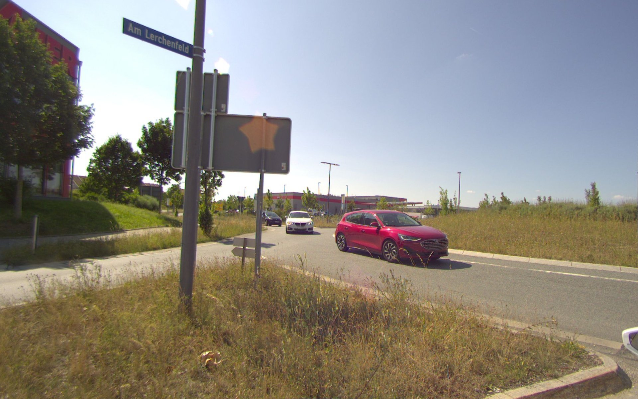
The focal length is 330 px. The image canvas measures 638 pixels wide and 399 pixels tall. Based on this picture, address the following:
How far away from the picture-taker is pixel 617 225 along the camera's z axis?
12382 mm

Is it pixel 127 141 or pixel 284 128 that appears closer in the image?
pixel 284 128

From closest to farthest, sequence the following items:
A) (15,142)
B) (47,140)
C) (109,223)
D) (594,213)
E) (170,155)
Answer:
(170,155), (15,142), (47,140), (594,213), (109,223)

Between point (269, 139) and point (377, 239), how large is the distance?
212 inches

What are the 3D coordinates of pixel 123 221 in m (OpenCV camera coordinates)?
(-11.15, 1.04, 18.40)

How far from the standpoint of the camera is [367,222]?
401 inches

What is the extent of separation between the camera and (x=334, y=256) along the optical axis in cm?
941

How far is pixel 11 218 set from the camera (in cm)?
1336

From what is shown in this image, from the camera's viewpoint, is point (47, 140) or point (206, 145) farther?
point (47, 140)

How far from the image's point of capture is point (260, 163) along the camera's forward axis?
17.4 feet

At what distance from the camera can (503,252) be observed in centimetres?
1027

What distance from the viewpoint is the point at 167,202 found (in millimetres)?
76096

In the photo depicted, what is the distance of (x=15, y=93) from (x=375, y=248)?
14469mm

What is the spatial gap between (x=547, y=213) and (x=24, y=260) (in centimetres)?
1920

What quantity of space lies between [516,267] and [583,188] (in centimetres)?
1366

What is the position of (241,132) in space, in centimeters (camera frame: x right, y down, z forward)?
(-130, -109, 532)

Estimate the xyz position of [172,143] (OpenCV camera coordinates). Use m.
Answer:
(-2.43, -0.92, 5.32)

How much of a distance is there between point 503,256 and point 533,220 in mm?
5782

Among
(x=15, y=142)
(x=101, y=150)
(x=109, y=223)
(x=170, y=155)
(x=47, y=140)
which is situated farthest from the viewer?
(x=101, y=150)

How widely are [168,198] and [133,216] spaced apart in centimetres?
6153

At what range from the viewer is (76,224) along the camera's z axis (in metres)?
15.2

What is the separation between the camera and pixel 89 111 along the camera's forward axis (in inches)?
610

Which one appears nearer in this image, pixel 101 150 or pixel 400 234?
pixel 400 234
